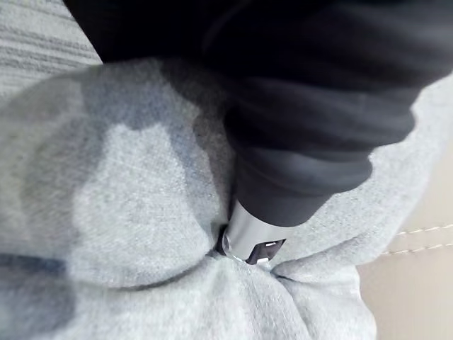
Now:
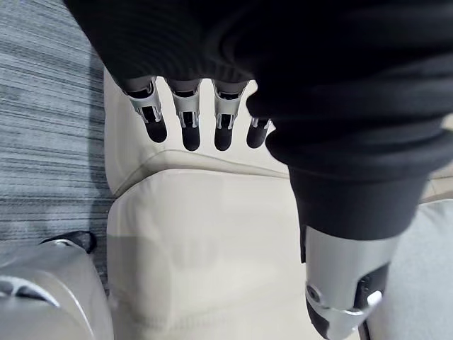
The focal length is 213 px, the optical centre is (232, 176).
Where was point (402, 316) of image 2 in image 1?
out of view
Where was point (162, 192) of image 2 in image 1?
out of view
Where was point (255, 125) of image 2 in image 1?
moved
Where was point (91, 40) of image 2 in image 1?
on the gripper
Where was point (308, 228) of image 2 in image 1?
on the gripper
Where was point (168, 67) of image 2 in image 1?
on the gripper
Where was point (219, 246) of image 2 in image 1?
out of view
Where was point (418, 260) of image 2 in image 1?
out of view
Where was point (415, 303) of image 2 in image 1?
out of view
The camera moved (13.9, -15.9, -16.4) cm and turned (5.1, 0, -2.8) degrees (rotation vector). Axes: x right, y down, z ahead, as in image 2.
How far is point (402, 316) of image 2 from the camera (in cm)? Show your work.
Same point in image 1: out of view, so can't triangulate
Depth ≈ 42.8 cm
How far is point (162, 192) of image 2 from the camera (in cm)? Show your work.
Same point in image 1: out of view, so can't triangulate
Depth ≈ 26.7 cm
